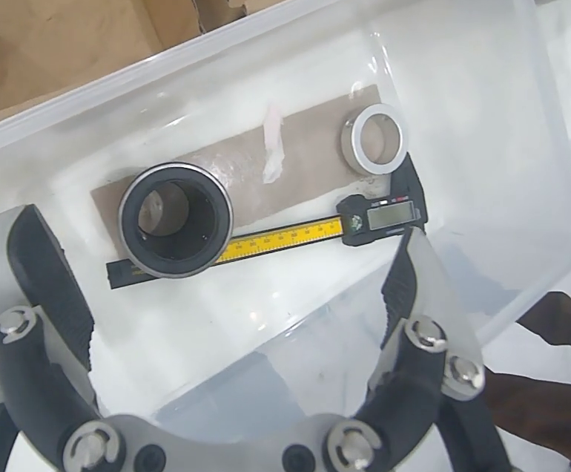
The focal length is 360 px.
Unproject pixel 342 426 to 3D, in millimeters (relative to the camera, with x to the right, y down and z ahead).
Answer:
(10, 33, 66)

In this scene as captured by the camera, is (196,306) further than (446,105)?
No

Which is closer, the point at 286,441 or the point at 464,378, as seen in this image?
the point at 286,441

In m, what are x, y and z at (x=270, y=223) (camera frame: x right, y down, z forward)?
(-0.010, -0.009, 0.248)

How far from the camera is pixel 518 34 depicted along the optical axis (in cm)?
19.7

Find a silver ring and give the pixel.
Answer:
[378, 142]

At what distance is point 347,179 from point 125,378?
205mm

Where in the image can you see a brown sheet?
[308, 146]

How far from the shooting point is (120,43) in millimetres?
185

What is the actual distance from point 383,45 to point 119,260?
0.24 m

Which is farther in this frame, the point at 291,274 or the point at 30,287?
the point at 291,274

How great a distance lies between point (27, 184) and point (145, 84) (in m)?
0.12

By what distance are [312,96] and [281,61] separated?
0.03 metres

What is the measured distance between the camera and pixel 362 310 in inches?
11.47

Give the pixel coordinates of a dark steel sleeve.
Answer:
(174, 228)

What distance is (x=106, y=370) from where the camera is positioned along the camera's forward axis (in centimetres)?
21.6

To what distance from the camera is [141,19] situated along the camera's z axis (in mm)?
188

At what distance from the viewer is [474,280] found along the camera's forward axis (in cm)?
25.9

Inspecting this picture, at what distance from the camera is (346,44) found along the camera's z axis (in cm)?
25.4

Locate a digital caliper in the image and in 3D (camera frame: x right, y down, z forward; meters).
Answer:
(276, 240), at (-0.006, 0.003, 0.241)

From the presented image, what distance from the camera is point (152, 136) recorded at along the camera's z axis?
0.668 feet
